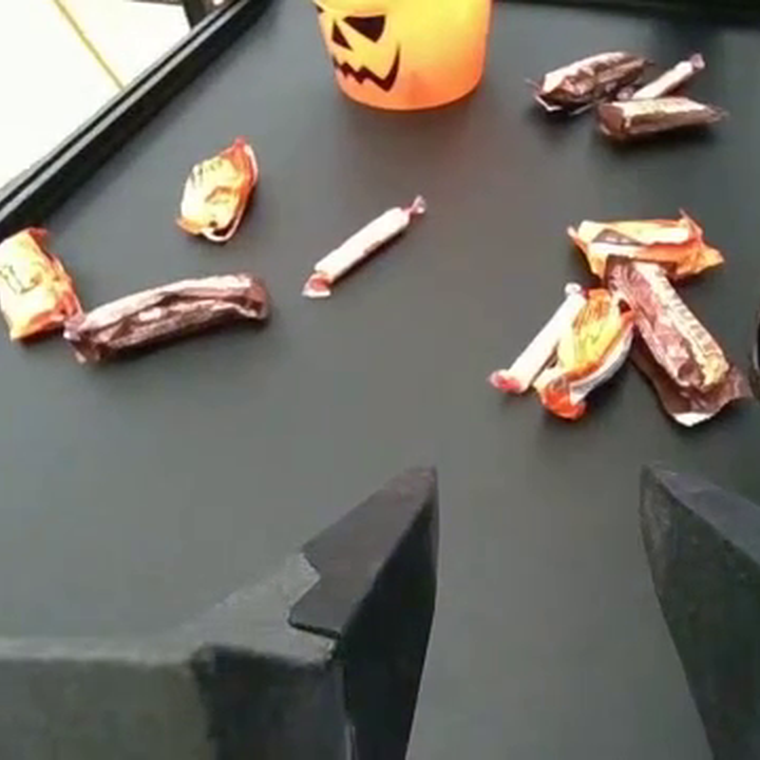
A curtain drawn sideways across the camera's view hides the orange-red packet at <222, 180> sooner than the orange packet at <34, 286>. Was it drawn from the left or right?
A) left
B) right
B) right

If the image's left-right axis were reversed, which side of the orange-red packet at <222, 180> would the orange packet at <34, 286> be on: left or right?
A) right
B) left
A) right

